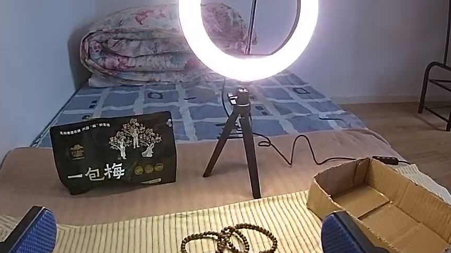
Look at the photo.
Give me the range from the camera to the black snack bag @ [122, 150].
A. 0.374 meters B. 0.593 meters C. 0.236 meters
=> B
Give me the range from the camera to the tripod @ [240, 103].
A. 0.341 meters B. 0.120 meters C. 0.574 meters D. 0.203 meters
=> C
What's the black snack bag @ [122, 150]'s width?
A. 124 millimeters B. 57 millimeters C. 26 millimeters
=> A
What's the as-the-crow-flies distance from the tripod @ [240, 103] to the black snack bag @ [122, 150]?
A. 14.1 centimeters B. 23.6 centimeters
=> B
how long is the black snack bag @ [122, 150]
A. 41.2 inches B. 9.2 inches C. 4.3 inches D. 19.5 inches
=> B
